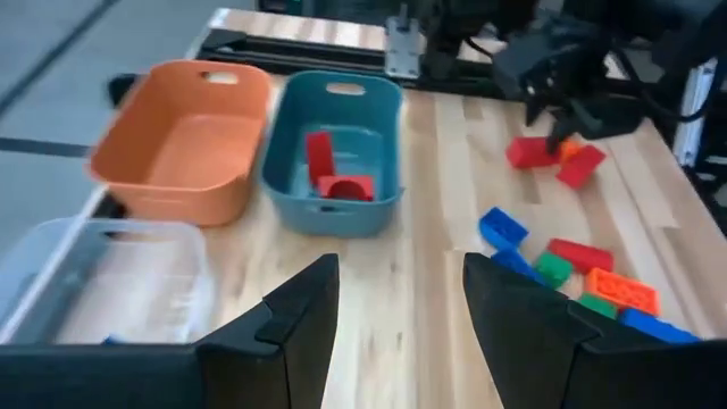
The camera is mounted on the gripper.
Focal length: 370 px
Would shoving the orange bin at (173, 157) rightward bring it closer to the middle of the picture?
Yes.
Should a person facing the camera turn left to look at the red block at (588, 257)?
Yes.
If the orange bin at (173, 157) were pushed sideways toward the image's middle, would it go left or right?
Right.
